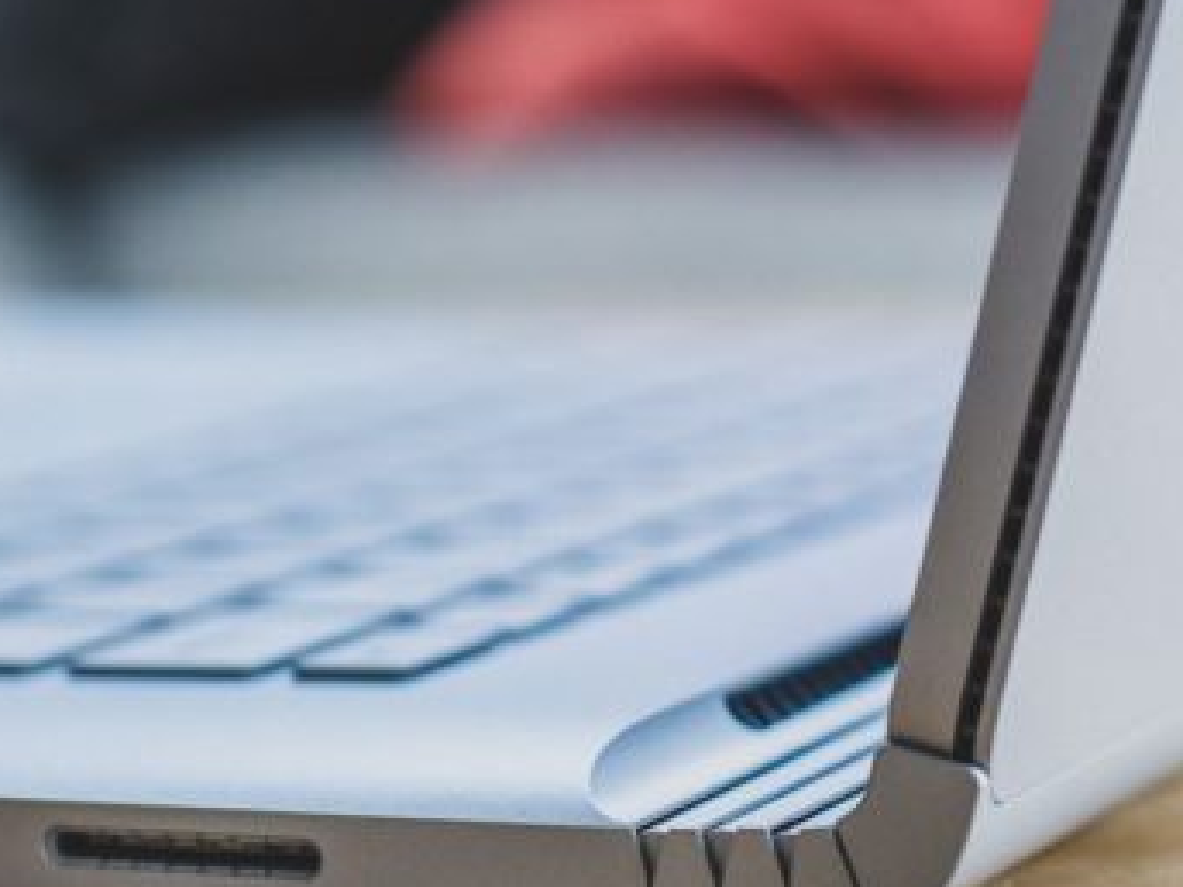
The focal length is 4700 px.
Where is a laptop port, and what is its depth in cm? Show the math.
Position in the image: (187, 854)
Edges: (49, 844), (318, 861)
Apparent size = √((318 - 49)² + (861 - 844)²) = 270 px
Actual size ≈ 2.3 cm
Distance = focal length · actual size / apparent size = 4700 · 2.3 / 270 = 40.0 cm
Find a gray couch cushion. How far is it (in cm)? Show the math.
Position in the image: (558, 221)
Edges: (94, 228), (995, 214)
Apparent size = √((995 - 94)² + (228 - 214)²) = 901 px
Actual size ≈ 20.2 cm
Distance = focal length · actual size / apparent size = 4700 · 20.2 / 901 = 105.4 cm
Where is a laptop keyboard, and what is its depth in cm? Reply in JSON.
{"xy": [239, 551], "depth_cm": 46.0}
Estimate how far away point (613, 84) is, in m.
1.112
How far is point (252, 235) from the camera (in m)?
1.118
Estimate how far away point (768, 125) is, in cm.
109.9
